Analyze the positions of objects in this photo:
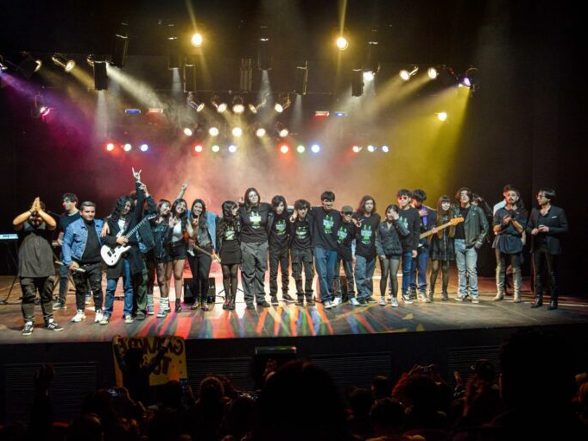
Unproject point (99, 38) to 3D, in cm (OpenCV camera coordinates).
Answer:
(-369, -346, 1035)

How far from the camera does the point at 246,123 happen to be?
1783 centimetres

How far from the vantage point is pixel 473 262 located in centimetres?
1098

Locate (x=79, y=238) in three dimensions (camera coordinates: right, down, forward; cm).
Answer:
(-360, 30, 911)

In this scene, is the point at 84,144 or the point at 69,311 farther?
the point at 84,144

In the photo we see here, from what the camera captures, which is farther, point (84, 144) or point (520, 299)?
point (84, 144)

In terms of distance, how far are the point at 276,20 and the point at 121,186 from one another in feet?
30.3

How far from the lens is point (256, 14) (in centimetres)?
1059

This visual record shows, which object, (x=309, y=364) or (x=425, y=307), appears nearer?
(x=309, y=364)

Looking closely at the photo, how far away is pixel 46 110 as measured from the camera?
49.1 ft

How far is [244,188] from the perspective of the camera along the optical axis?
19217 mm

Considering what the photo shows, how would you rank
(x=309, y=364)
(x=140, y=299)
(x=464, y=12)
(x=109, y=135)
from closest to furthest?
(x=309, y=364) < (x=140, y=299) < (x=464, y=12) < (x=109, y=135)

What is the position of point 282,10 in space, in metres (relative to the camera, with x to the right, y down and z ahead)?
(-0.22, -4.11, 10.69)

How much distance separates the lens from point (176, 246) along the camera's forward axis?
10.0 meters

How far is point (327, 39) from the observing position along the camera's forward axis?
36.5 ft

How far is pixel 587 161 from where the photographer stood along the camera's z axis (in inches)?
469

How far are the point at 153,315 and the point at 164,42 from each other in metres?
5.38

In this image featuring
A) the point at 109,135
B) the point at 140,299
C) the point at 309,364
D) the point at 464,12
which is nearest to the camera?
the point at 309,364

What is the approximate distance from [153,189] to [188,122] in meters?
2.63

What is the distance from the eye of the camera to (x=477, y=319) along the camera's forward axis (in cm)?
929

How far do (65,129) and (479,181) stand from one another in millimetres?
12178

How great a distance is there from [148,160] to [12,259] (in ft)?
17.7

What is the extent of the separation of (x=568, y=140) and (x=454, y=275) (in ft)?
15.6
